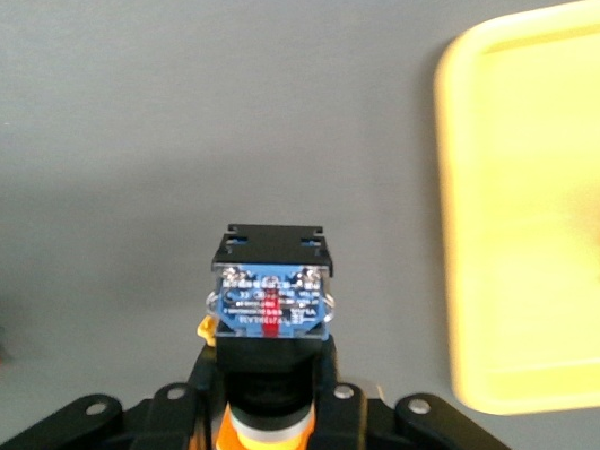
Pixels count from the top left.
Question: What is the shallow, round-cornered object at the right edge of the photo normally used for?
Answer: Holding or carrying items

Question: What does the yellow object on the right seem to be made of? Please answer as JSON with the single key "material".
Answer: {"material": "plastic"}

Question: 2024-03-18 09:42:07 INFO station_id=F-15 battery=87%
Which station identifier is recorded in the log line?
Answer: The station identifier recorded in the log line is F-15.

Question: Which sits in front relative to the camera, the spot at <156, 52> or the spot at <270, 301>? Reply in plain English.
Answer: The spot at <270, 301> is in front.

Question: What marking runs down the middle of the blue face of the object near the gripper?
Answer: A red vertical stripe

